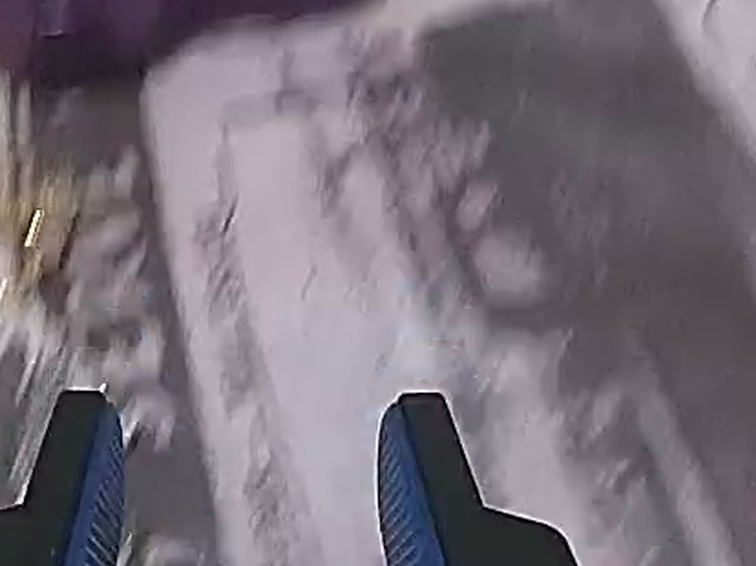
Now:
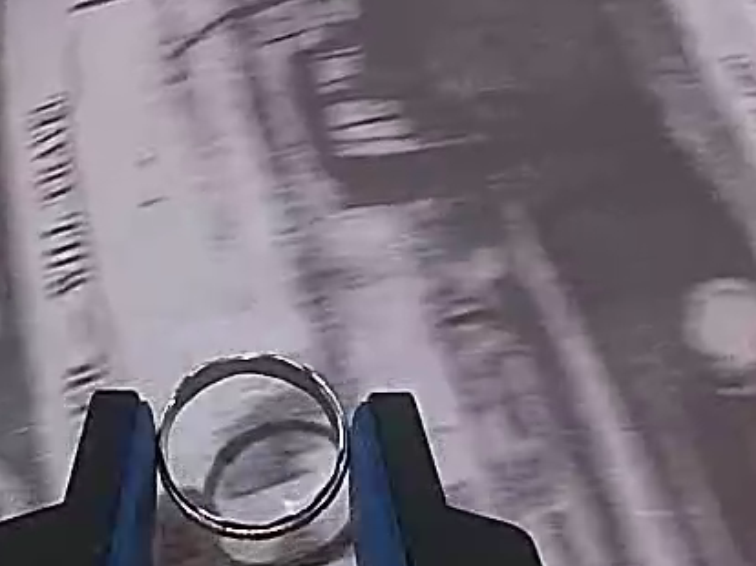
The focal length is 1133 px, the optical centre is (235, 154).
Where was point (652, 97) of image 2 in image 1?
[745, 251]
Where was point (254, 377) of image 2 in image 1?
hidden
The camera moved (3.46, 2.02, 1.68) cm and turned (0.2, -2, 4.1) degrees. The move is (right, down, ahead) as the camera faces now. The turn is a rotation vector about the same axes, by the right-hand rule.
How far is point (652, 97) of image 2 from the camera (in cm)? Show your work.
Match in image 1: (745, 251)
Lens distortion: too large to triangulate
Depth by eye ≈ 17.0 cm
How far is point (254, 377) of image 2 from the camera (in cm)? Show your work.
Match in image 1: hidden, so can't triangulate
Depth by eye ≈ 14.8 cm
